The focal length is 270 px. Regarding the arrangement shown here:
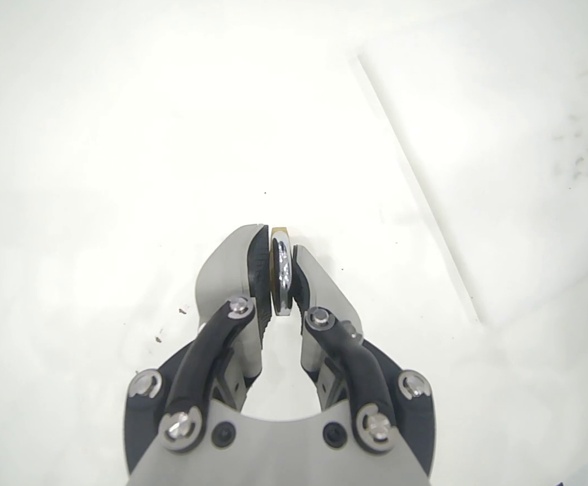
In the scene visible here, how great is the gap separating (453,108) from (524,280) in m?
0.12

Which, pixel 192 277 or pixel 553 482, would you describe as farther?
pixel 553 482

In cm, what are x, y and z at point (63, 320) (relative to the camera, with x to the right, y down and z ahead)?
(-14.6, 4.8, 15.4)

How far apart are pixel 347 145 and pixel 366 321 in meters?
0.11

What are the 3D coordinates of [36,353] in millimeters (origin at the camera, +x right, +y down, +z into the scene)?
(-165, 71, 153)

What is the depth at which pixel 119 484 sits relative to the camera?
0.16 metres

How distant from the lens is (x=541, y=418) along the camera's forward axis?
178 mm

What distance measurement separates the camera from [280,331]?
164mm

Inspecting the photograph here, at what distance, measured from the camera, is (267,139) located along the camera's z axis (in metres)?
0.16

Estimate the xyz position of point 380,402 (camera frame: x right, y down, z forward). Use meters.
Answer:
(0.022, 0.040, 0.065)

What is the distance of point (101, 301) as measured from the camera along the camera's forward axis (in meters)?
0.16

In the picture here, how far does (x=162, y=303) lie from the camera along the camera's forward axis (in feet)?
0.52

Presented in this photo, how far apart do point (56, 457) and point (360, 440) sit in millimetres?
223

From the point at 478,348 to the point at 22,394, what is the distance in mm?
304

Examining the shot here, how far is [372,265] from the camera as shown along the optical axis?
0.552ft

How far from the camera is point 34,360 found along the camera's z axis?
152mm

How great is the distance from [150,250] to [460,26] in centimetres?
25.0

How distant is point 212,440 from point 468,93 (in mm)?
226

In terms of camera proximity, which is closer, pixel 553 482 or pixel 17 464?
pixel 17 464

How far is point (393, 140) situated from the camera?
16.9 cm
